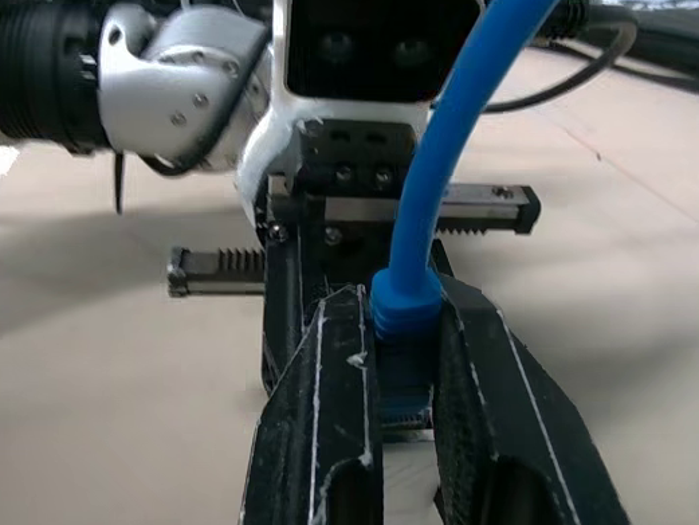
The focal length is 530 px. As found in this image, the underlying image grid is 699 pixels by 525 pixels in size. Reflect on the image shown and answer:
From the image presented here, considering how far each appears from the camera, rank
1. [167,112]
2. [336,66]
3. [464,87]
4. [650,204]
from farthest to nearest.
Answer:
[650,204] → [167,112] → [336,66] → [464,87]

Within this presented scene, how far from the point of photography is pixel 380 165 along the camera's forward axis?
0.139m

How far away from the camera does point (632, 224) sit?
0.814 feet

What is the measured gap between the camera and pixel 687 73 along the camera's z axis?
41.3 cm

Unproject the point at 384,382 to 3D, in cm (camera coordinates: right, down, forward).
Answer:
(0.5, 1.9, 8.4)

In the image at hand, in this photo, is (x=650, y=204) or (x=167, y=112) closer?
(x=167, y=112)

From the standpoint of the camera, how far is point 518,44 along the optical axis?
58 millimetres

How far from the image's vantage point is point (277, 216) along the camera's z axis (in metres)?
0.139

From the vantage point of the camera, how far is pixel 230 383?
0.175 m

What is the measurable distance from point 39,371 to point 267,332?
0.108 m

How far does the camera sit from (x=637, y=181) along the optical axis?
282 millimetres

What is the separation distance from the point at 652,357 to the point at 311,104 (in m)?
0.144

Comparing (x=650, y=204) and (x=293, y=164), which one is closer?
(x=293, y=164)

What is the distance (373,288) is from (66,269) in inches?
7.63

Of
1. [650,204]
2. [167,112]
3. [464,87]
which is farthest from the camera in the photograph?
[650,204]

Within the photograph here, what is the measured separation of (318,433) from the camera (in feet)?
0.202

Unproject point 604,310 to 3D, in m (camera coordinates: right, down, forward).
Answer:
(0.097, 0.018, 0.201)

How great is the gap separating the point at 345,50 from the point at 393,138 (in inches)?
1.19

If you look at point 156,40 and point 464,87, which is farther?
point 156,40

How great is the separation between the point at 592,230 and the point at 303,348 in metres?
0.211

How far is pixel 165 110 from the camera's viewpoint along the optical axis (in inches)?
7.37

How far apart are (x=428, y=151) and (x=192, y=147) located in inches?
5.94

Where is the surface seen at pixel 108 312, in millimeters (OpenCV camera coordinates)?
(-94, 19, 204)
